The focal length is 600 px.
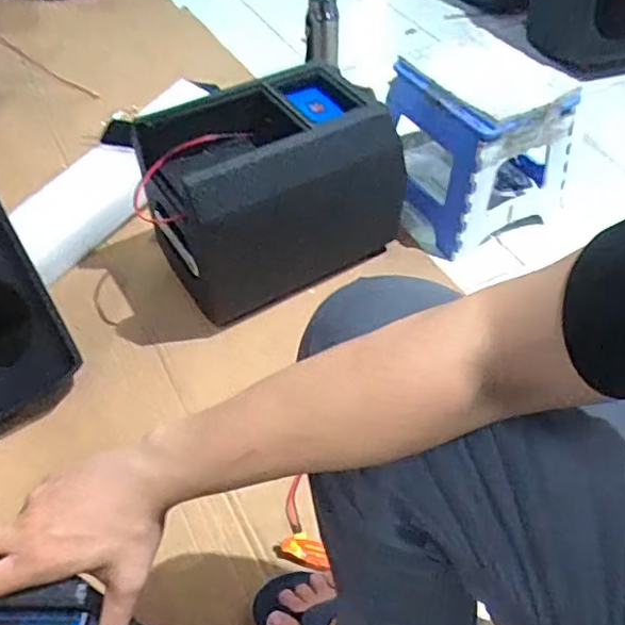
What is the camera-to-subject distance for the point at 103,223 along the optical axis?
1.133 meters

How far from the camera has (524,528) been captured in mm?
417

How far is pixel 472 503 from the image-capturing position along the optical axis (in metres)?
0.417

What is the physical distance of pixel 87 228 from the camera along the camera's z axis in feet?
3.688

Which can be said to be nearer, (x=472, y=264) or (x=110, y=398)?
(x=110, y=398)

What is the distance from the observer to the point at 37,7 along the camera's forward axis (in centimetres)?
166.1

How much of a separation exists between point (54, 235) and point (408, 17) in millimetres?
1188

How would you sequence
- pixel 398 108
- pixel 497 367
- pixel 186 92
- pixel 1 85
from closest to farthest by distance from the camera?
pixel 497 367
pixel 398 108
pixel 186 92
pixel 1 85

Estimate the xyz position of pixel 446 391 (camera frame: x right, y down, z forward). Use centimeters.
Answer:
(7.3, 4.3, 32.8)

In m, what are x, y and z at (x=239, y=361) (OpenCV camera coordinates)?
(-0.120, 0.080, 0.982)

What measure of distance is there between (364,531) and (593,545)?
163 millimetres

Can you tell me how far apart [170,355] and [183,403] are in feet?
0.303

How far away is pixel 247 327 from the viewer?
3.381 ft

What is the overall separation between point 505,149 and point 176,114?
564mm

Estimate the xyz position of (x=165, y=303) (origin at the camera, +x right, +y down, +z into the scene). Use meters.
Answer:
(-0.260, -0.015, 1.062)

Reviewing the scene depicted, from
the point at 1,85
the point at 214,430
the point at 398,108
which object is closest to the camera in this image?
the point at 214,430

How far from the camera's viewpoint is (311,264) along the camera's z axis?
1051 millimetres

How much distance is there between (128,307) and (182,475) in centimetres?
72.5

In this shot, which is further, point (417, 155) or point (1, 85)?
point (1, 85)

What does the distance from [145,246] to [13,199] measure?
1.439 ft

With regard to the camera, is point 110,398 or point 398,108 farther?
point 398,108

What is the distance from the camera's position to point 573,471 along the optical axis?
412 millimetres

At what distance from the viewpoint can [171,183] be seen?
0.905 metres
